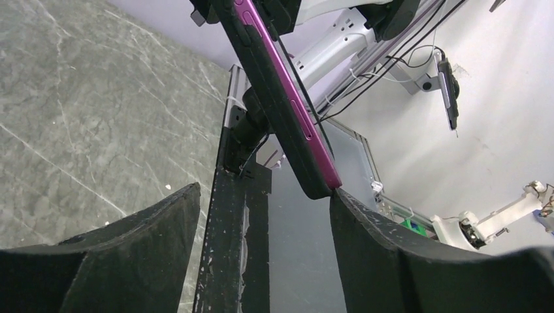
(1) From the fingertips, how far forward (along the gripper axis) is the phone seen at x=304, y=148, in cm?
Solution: 0.8 cm
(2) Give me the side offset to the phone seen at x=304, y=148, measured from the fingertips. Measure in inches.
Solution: 0.8 in right
